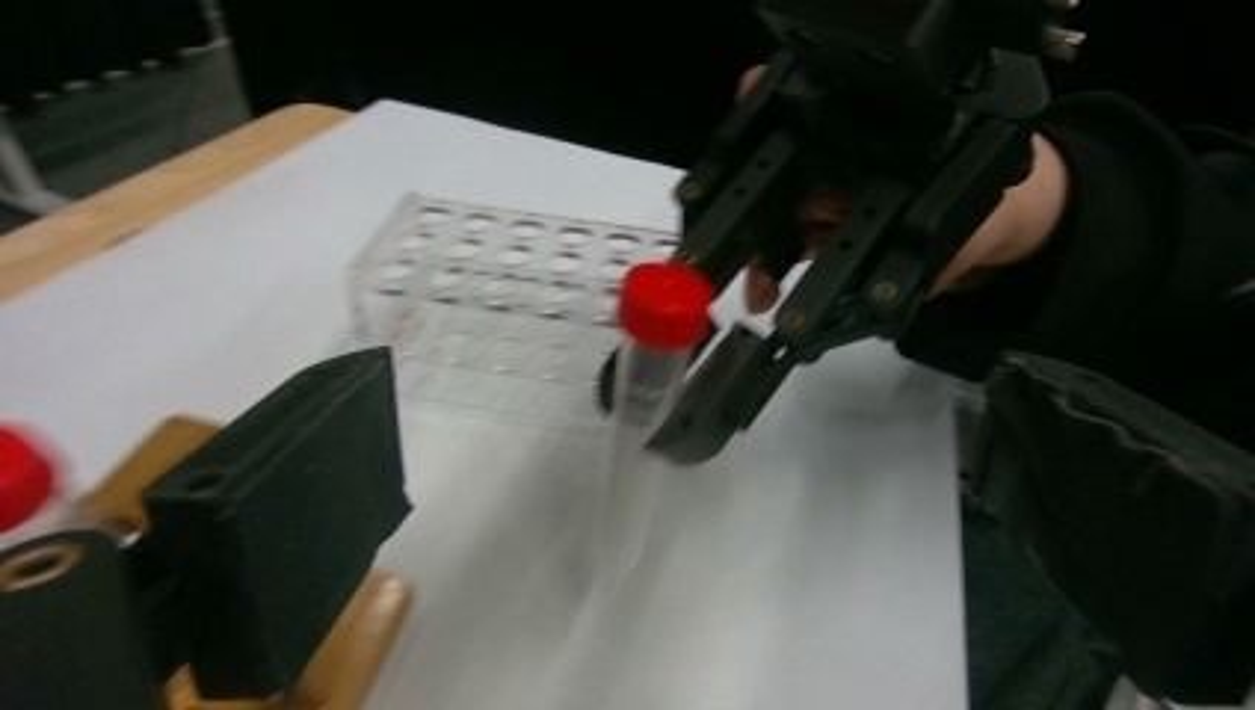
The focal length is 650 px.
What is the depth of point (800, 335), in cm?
15.8
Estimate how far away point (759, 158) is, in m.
0.186
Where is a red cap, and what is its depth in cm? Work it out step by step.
Pixel: (667, 291)
Edges: (620, 306), (708, 306)
Apparent span = 708 - 620 = 88 px
Real span ~ 2.0 cm
Depth = focal length * real span / apparent span = 650 * 2.0 / 88 = 14.8 cm
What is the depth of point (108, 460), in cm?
27.9
